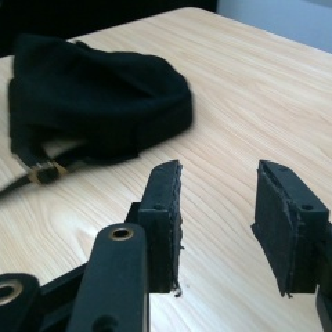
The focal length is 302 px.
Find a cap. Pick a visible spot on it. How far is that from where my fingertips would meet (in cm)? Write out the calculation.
Where the fingertips would meet: pixel (216, 183), depth ≈ 11.2 cm
Cap: pixel (101, 96), depth ≈ 27.4 cm
Forward = object depth − fingertip depth = 27.4 − 11.2 = 16.2 cm
Right of the fingertips ≈ -9.2 cm
Down from the fingertips ≈ -7.0 cm
Distance = √(forward² + right² + down²) = √(16.2² + (-9.2)² + (-7.0)²) = 19.9 cm
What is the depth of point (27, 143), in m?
0.28
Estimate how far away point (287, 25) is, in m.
1.39
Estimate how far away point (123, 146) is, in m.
0.28
